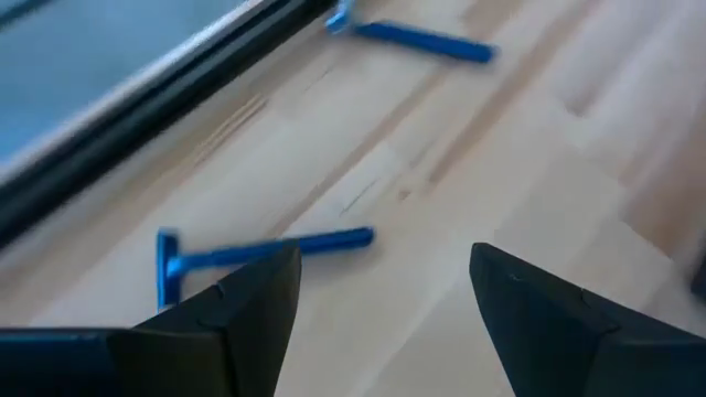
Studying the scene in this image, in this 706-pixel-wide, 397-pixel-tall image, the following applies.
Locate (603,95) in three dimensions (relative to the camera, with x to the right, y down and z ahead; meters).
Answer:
(0.176, -0.075, 0.250)

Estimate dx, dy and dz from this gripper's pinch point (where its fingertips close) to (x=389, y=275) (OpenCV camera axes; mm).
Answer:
(9, 22, 87)

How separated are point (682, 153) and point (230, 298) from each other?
0.994ft

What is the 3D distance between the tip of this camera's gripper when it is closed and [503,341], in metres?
0.038

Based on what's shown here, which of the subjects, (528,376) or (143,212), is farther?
(143,212)

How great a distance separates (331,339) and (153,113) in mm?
158

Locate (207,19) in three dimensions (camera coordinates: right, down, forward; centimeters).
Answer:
(-10.2, -12.6, 24.5)

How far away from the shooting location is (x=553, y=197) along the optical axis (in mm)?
221

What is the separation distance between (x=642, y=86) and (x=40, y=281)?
396 mm

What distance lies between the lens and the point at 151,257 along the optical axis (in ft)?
0.620

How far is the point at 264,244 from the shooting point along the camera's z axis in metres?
0.194

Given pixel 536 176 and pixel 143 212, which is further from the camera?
pixel 536 176

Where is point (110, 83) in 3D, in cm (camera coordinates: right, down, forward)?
(-15.8, -7.6, 22.8)

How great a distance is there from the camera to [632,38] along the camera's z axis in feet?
0.884

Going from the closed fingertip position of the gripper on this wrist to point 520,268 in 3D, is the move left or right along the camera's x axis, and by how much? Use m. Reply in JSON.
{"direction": "right", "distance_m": 0.029}

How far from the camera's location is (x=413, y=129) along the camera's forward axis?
0.228m

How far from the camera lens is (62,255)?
18.5 centimetres

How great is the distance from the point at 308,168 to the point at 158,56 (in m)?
0.128

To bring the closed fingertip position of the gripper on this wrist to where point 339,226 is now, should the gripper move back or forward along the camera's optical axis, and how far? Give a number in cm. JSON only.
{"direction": "forward", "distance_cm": 9.4}

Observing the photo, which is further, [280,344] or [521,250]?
[521,250]

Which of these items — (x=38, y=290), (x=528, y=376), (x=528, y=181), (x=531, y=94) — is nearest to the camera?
(x=528, y=376)

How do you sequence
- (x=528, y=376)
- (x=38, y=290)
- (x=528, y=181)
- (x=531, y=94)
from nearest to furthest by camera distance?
1. (x=528, y=376)
2. (x=38, y=290)
3. (x=528, y=181)
4. (x=531, y=94)

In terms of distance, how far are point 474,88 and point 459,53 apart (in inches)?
1.07

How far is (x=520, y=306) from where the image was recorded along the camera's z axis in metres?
0.080

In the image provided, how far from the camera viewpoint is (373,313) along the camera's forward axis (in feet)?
0.622

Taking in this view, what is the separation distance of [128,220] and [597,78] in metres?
0.320

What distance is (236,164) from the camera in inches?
8.26
